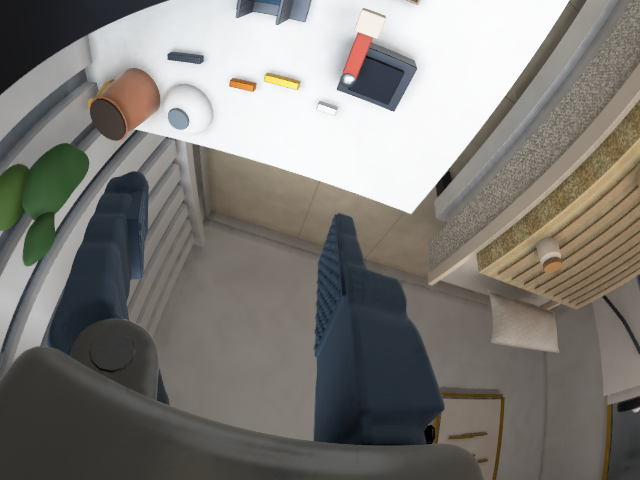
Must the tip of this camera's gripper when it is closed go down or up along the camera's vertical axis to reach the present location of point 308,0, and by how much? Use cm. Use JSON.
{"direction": "up", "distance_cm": 38.8}

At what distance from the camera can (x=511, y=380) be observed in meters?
2.05

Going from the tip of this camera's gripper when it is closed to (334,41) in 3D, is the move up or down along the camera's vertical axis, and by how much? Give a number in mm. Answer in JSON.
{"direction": "up", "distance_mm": 343}

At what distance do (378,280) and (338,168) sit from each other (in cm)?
57.5

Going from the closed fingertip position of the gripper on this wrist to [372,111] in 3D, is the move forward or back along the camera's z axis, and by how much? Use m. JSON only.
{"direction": "forward", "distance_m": 0.344}

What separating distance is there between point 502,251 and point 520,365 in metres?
2.50

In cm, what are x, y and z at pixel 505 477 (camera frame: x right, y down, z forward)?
(180.3, 230.9, 147.0)

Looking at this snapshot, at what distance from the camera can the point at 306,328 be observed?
1.90 meters

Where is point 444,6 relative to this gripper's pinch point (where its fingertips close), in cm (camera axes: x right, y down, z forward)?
(19.5, -36.9, 14.2)

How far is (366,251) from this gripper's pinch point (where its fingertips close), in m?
2.10

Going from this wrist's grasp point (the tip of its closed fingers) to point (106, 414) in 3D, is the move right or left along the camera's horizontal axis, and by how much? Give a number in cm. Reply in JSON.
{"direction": "left", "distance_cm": 3.0}

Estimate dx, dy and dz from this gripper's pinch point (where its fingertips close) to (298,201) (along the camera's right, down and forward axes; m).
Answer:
(-0.151, -0.265, 1.723)

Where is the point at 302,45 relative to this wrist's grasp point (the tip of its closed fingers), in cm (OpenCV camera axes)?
(-3.4, -34.6, 25.5)

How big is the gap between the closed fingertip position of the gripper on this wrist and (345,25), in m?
0.42

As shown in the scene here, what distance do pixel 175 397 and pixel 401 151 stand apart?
6.095 ft

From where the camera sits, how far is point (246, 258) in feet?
6.75

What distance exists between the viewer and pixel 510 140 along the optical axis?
838mm

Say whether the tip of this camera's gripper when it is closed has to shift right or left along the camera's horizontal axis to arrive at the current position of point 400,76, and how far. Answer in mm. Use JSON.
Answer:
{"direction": "right", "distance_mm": 125}

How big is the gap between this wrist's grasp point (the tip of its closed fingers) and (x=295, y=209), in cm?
182.3

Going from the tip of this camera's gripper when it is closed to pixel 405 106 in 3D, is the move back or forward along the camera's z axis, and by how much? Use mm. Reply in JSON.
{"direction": "forward", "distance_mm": 318}
